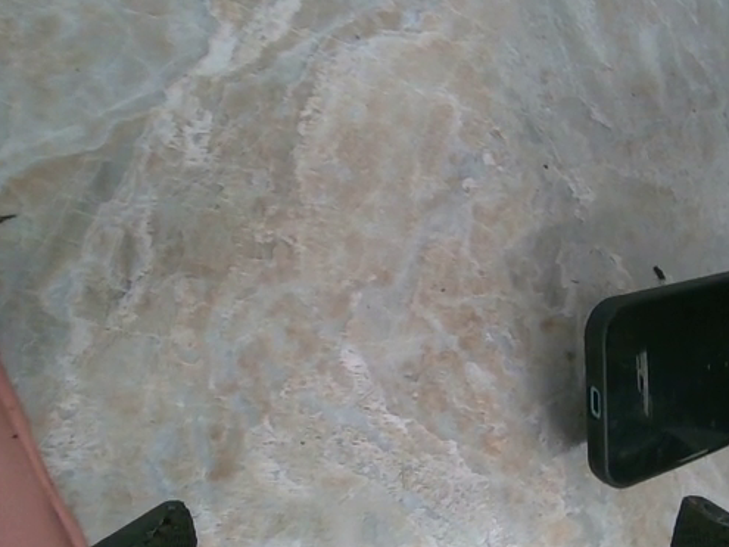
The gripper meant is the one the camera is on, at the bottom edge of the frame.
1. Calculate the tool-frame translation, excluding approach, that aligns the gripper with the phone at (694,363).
right 10.3 cm and down 4.0 cm
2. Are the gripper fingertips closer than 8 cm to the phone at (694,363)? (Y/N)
N
